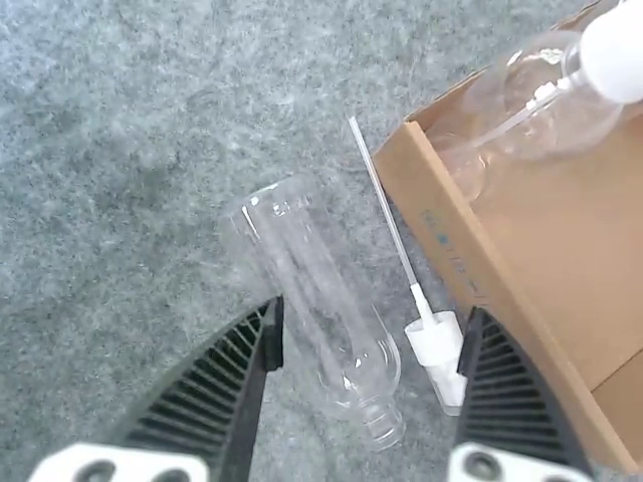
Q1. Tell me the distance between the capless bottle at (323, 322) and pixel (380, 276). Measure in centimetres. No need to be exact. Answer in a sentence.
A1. The 3D distance between the capless bottle at (323, 322) and pixel (380, 276) comes to 4 cm.

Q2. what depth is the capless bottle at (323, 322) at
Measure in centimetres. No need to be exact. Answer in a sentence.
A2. From the viewpoint of this photo, the capless bottle at (323, 322) is 22 cm away.

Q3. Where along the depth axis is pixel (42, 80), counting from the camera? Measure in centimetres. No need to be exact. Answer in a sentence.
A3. Pixel (42, 80) sits 23 cm from the camera.

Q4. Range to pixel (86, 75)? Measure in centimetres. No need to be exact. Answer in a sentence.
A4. The camera depth at pixel (86, 75) is 24 cm.

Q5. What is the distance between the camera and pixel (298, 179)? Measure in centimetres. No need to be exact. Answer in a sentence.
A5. The photo places pixel (298, 179) at a depth of 24 cm.

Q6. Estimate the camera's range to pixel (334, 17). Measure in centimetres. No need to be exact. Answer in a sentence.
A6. From the viewpoint of this photo, pixel (334, 17) is 27 cm away.

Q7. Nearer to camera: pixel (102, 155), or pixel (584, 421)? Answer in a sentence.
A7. Between pixel (102, 155) and pixel (584, 421), the one more in the foreground is pixel (584, 421).

